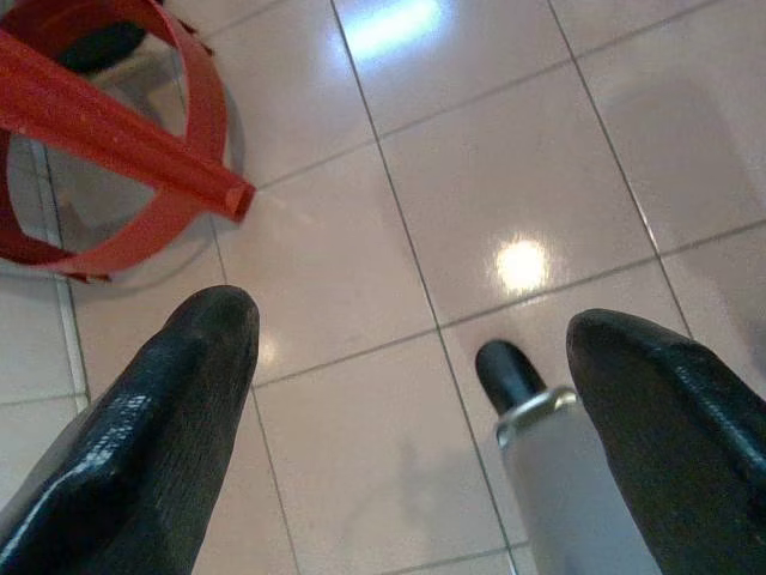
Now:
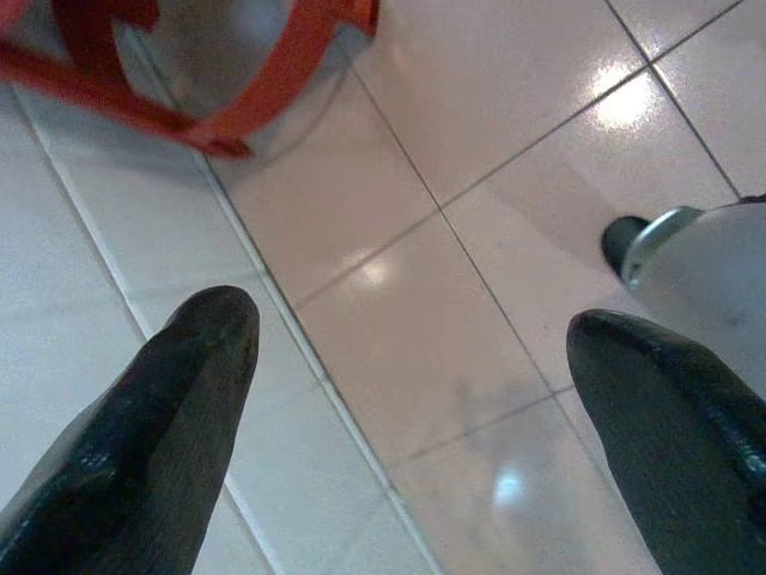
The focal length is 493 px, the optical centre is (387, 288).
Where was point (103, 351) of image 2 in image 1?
out of view
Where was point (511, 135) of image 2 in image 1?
[323, 345]
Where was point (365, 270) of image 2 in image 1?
hidden
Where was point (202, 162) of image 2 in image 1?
[64, 272]
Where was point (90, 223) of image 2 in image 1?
out of view
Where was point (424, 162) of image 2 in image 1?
hidden
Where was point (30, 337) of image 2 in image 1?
out of view
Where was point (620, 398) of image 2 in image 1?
on the gripper
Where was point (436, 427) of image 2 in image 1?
out of view
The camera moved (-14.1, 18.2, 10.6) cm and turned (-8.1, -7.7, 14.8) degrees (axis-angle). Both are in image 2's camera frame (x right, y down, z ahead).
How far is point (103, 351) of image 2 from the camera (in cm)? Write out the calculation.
Match in image 1: out of view, so can't triangulate
Depth ~ 48.7 cm
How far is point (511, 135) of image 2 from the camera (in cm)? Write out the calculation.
Match in image 1: (323, 345)
Lens distortion: small
Without the rotation = (323, 345) rotated by (8.1, 7.7, -14.8) degrees = (397, 281)
Parallax in y = 281 - 135 = 146 px
Pixels from centre = 281 - 288 = -7 px
Depth = (focal length * move down - pixels from centre * move ahead) / parallax = (493 * 18.2 - (-7) * 10.6) / 146 = (8972.6 - (-74.2)) / 146 = 9046.8 / 146 = 62.0 cm
